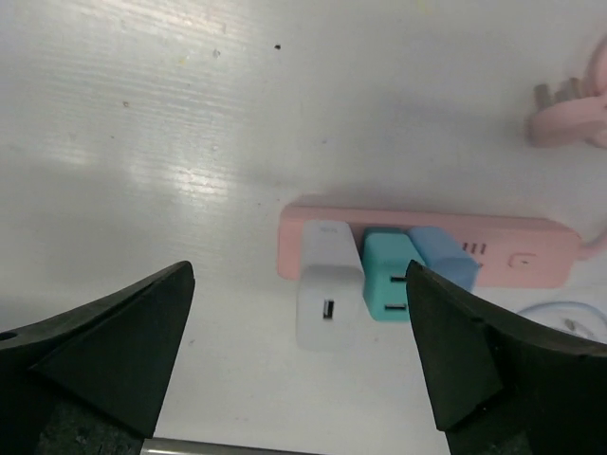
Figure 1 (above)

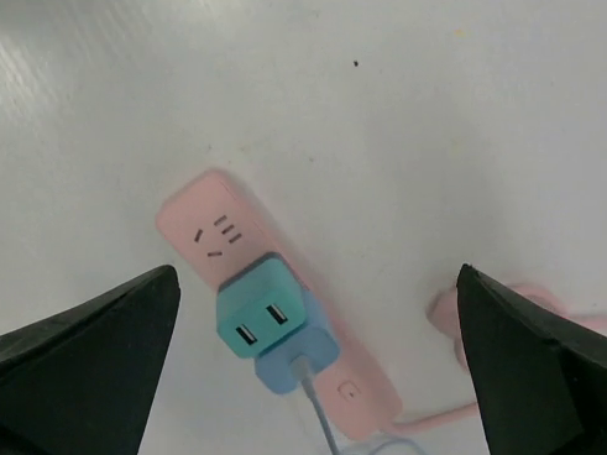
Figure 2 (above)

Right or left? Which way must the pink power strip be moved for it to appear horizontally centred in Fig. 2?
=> right
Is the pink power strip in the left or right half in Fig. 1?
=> right
